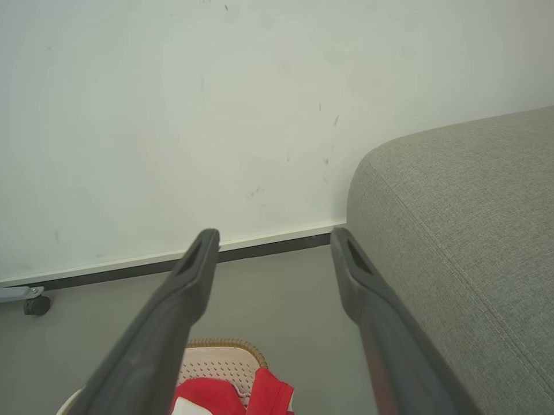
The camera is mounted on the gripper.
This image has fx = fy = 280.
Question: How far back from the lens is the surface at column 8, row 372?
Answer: roughly 25.0 inches

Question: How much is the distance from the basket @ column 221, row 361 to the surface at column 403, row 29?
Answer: roughly 27.2 inches

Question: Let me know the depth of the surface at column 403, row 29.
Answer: roughly 21.4 inches

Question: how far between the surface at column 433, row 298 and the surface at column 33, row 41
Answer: roughly 31.6 inches

